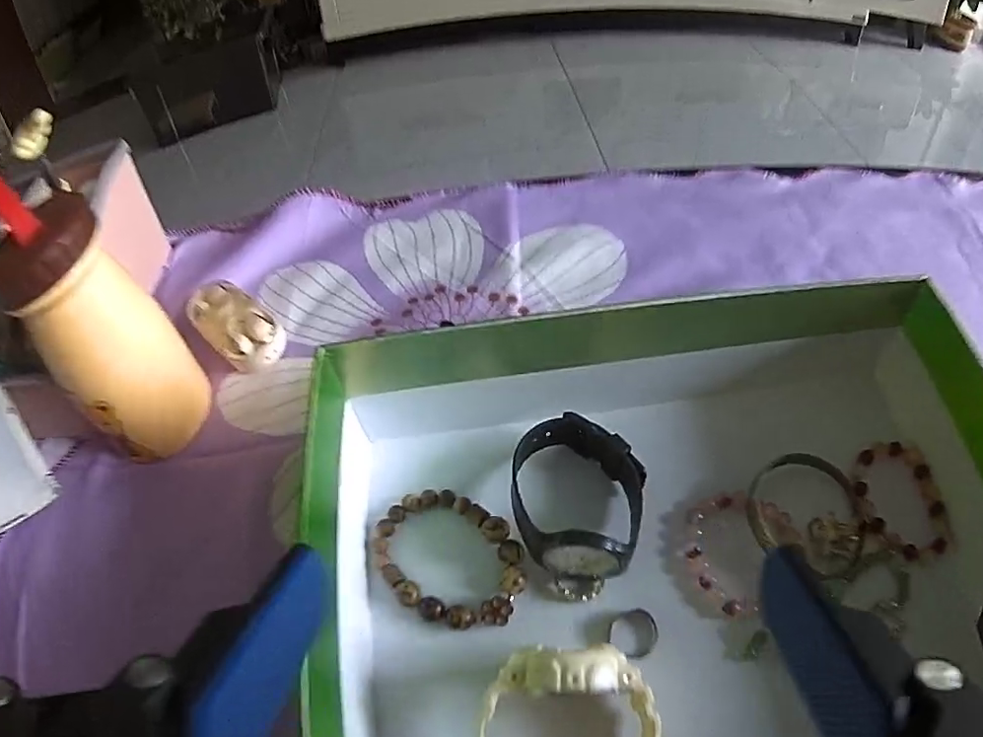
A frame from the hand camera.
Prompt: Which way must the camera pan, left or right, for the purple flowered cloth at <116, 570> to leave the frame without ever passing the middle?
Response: right

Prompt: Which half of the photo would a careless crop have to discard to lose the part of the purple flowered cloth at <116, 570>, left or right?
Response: left

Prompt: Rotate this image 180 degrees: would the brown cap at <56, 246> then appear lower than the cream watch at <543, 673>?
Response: yes

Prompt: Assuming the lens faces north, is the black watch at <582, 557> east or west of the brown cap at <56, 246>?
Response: east

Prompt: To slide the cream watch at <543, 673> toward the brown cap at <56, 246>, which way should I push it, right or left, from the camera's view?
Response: left

